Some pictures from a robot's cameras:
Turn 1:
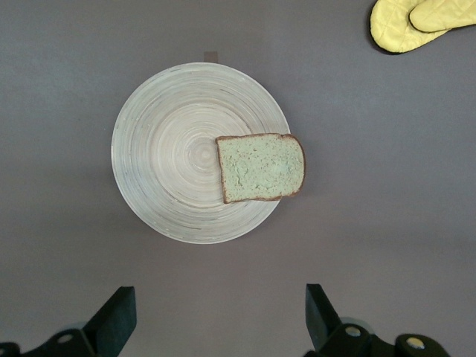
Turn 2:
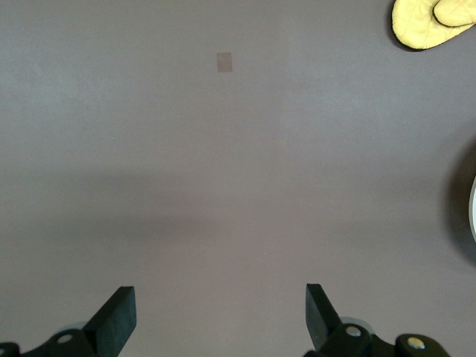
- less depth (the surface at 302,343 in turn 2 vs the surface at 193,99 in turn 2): The surface at 193,99 in turn 2
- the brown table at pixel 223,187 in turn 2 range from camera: 19.2 inches
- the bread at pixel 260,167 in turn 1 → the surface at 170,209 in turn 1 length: 6.9 inches
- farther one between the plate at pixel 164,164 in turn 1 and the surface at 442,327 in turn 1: The surface at 442,327 in turn 1
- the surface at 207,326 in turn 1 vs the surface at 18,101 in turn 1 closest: The surface at 18,101 in turn 1
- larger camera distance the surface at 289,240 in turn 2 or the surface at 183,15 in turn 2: The surface at 289,240 in turn 2
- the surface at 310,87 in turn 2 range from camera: 18.4 inches
